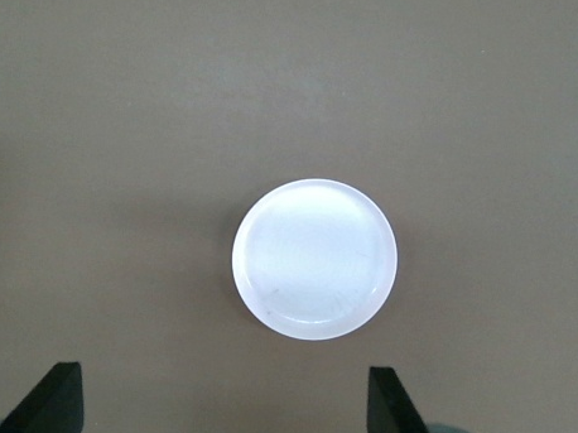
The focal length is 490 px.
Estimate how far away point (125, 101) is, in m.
0.553
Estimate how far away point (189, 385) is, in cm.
58.8
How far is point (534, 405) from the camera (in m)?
0.582
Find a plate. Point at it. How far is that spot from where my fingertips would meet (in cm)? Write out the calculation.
Where the fingertips would meet: at (229, 378), depth ≈ 16.4 cm
Plate: at (316, 258), depth ≈ 56.4 cm
Forward = object depth - fingertip depth = 56.4 - 16.4 = 40.0 cm
Right of the fingertips ≈ 7.3 cm
Down from the fingertips ≈ 0.7 cm
Straight-line distance = sqrt(forward^2 + right^2 + down^2) = sqrt(40.0^2 + 7.3^2 + 0.7^2) = 40.7 cm
